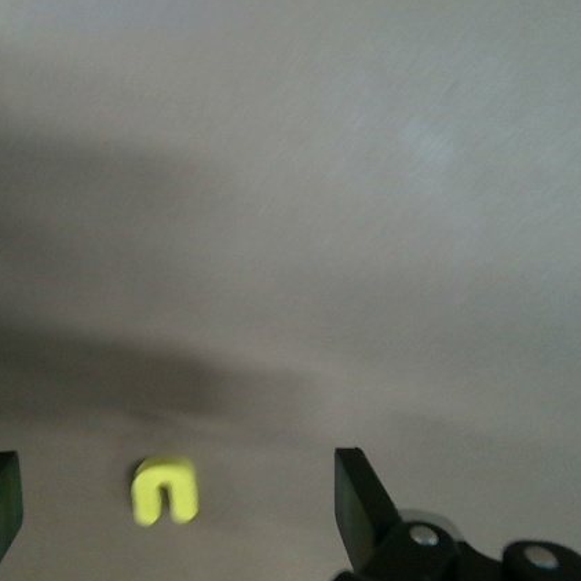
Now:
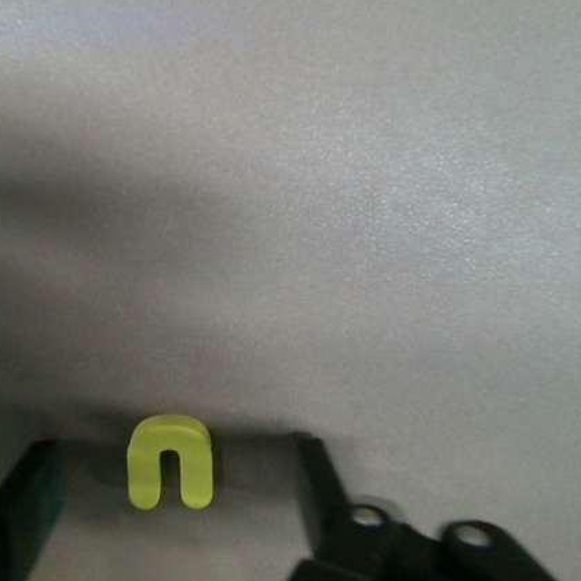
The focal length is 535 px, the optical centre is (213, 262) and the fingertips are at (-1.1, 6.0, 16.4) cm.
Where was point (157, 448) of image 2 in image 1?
[154, 482]
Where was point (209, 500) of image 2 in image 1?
[196, 515]
